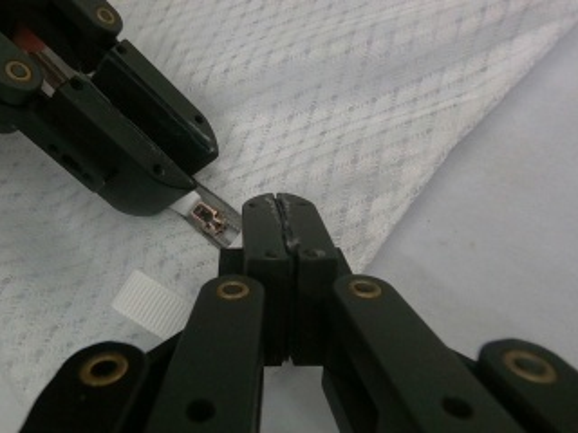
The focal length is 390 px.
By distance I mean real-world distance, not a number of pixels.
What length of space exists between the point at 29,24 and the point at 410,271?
132mm

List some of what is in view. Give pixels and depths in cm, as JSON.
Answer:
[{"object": "metal slider", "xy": [208, 217], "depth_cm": 12.0}, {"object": "small white ribbed tag", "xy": [145, 304], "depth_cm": 10.3}]

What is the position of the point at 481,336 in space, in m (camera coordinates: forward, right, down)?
(0.102, 0.047, 0.030)

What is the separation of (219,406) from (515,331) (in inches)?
3.40

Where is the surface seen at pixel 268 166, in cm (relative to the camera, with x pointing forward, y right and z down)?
(12.9, -0.7, -1.6)

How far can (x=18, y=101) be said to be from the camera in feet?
0.27

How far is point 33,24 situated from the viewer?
0.11 meters

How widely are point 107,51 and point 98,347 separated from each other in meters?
0.09

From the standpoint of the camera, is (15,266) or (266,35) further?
(266,35)

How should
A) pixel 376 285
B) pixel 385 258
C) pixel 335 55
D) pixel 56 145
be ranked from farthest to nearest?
1. pixel 335 55
2. pixel 385 258
3. pixel 56 145
4. pixel 376 285

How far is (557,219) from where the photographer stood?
114 millimetres

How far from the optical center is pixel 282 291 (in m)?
0.07

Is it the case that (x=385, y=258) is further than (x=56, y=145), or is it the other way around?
(x=385, y=258)

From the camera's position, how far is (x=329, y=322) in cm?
7.2

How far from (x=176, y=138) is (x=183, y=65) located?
0.05 metres

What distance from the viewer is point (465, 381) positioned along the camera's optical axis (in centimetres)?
5.0

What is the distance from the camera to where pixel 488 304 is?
10.5 centimetres

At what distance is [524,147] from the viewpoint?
0.12m
